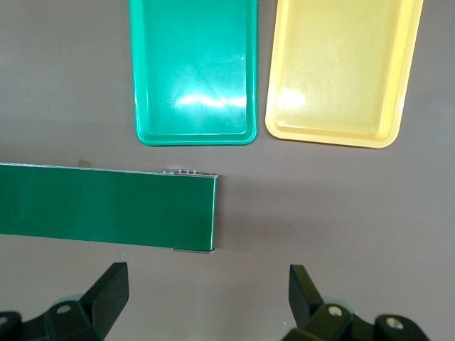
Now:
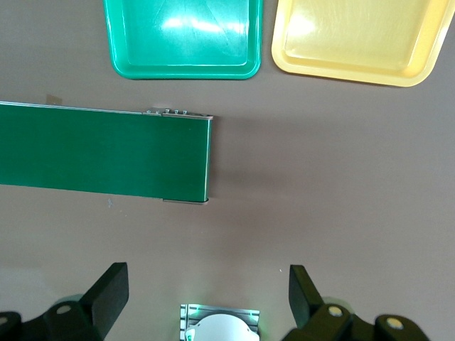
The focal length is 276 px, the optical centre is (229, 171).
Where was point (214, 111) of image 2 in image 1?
[219, 171]
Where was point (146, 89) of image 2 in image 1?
[162, 153]
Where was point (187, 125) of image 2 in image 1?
[196, 182]
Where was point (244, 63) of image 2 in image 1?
[244, 132]
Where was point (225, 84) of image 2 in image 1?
[228, 149]
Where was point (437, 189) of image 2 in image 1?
[424, 237]
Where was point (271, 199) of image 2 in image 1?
[272, 249]
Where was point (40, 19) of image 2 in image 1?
[82, 102]
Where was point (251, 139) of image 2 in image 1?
[251, 194]
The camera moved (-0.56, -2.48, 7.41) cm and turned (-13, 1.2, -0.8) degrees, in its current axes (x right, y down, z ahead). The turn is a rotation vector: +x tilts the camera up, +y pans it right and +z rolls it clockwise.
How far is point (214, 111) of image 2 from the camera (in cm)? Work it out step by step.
In image 1: (219, 171)
Lens distortion: small
Without the rotation = (219, 171) rotated by (13, -1.2, 0.8) degrees = (213, 107)
Shift in y = 107 - 111 = -4 px, too small to triangulate
Depth ≈ 51.0 cm
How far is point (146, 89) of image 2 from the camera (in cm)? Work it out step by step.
In image 1: (162, 153)
Lens distortion: small
Without the rotation = (162, 153) rotated by (13, -1.2, 0.8) degrees = (154, 87)
Shift in x = 154 - 146 = 8 px, too small to triangulate
Depth ≈ 50.1 cm
